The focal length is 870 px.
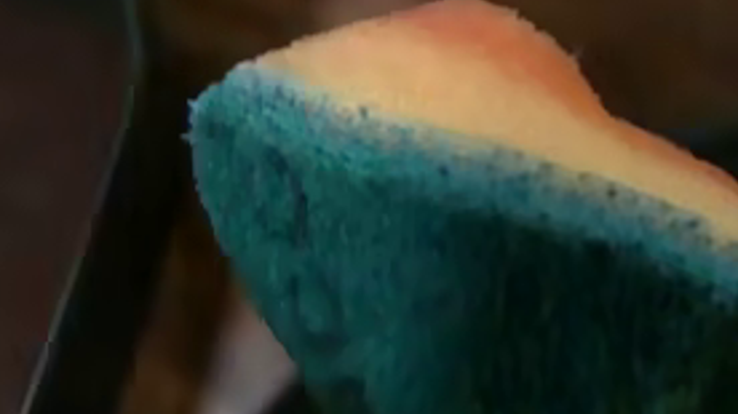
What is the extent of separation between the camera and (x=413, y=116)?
0.220 ft

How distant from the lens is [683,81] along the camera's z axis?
0.13 meters

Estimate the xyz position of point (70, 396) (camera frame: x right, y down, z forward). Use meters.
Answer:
(-0.042, 0.028, 0.132)

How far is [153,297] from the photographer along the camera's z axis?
0.13 metres

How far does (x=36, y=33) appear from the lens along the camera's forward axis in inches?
5.42

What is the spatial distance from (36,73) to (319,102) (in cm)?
8.4

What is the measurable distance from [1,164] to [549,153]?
0.322 ft

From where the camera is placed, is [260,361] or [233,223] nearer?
[233,223]

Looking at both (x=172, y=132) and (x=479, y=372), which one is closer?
(x=479, y=372)

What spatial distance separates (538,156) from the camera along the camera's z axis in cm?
6.5

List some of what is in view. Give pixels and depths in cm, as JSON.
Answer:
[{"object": "teal sponge", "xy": [504, 359], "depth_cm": 6.5}]

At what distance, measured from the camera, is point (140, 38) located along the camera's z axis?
13.3 centimetres

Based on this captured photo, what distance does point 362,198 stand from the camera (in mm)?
66

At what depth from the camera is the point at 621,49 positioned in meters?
0.13

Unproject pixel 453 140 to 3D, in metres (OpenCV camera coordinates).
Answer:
(0.006, -0.005, 0.065)

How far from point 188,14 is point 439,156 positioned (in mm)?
82

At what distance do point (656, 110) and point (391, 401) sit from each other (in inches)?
3.02
